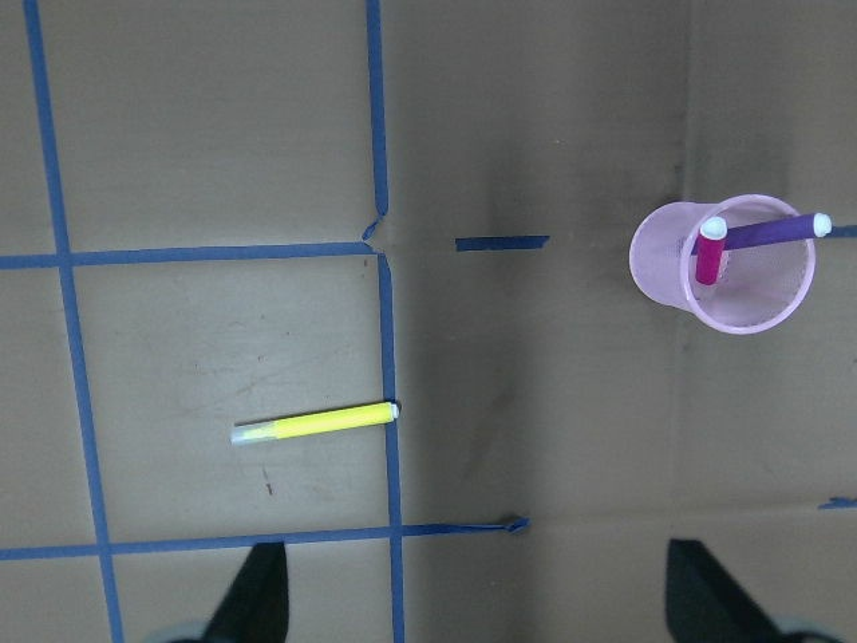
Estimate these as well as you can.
1. Would a 500 millimeters advance of the TCP along its approach vector fall short of the pink pen? Return a boolean.
false
2. Horizontal and vertical move so the jaws point at the pink pen in mm? Positive means left and down.
[-159, -91]
